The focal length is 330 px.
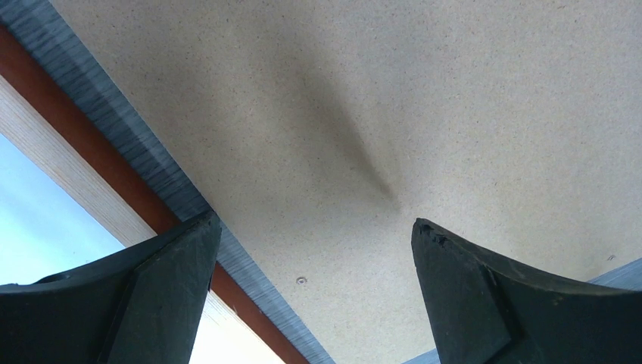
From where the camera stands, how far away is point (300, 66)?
120 millimetres

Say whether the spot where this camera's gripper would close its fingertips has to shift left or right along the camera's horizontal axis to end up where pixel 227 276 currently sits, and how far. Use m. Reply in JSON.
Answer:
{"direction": "left", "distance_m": 0.043}

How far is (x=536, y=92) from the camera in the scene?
5.61 inches

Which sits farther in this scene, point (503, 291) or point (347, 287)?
point (347, 287)

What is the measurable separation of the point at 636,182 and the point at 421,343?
159 millimetres

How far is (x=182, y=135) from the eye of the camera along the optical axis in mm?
124

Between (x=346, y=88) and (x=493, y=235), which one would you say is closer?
(x=346, y=88)

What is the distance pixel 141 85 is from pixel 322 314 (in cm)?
14.7

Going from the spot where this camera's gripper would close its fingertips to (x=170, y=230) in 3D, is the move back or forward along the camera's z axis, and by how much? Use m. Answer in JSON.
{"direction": "back", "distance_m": 0.030}

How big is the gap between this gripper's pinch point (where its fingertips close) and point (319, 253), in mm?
24

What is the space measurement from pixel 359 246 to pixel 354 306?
46 millimetres

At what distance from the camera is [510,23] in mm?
126

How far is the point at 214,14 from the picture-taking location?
0.107 m

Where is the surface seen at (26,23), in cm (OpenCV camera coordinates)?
(-9.1, -4.9, 10.0)

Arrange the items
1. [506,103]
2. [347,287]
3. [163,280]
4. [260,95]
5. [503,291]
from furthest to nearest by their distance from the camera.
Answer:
[347,287] → [506,103] → [260,95] → [163,280] → [503,291]

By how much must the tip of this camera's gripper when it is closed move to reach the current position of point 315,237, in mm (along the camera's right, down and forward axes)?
(0, 8, 10)

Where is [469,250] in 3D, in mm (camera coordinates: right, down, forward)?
(46, 21, 100)

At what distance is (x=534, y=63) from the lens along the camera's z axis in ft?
0.445

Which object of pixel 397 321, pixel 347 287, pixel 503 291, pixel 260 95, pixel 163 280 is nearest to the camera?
pixel 503 291

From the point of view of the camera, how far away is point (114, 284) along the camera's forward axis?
7.4cm

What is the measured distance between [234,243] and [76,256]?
0.068 metres

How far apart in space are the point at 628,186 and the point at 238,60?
218mm

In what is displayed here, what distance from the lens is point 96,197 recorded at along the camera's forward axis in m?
0.114

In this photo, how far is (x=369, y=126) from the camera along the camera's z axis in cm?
13.6

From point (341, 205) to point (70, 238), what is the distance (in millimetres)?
119

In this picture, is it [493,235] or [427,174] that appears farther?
[493,235]

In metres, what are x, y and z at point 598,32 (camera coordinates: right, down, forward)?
(0.115, -0.062, 0.134)
